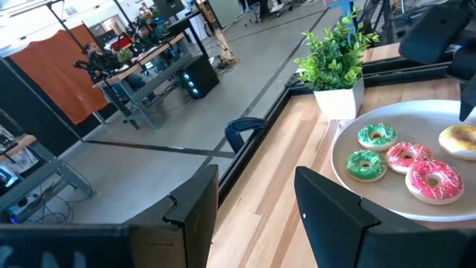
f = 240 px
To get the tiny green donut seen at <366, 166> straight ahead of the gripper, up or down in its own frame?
Down
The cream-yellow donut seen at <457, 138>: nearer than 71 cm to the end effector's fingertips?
Yes
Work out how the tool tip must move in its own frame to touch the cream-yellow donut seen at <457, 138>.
24.9 cm right, then 4.4 cm down, then 17.2 cm forward
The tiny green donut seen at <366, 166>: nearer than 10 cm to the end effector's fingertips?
No
